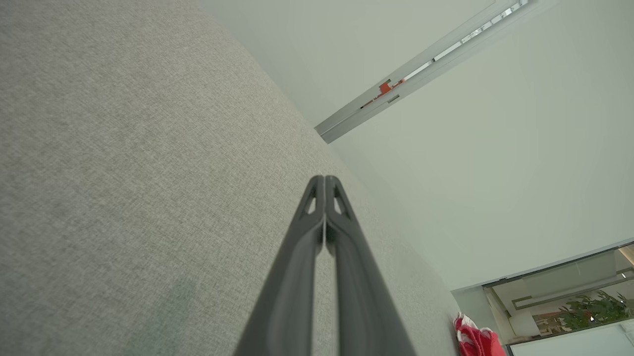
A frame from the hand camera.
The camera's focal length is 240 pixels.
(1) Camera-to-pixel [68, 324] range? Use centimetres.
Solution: 10.6 centimeters
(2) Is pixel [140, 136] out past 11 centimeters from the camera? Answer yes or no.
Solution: Yes
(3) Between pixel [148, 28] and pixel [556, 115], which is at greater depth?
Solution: Pixel [556, 115]
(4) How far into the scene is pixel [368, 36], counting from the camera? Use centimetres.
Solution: 61.1 centimeters
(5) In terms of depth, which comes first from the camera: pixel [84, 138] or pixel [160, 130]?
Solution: Pixel [84, 138]
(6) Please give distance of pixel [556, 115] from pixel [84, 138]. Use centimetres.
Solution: 96.5 centimeters
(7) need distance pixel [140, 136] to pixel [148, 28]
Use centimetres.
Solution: 13.5 centimeters
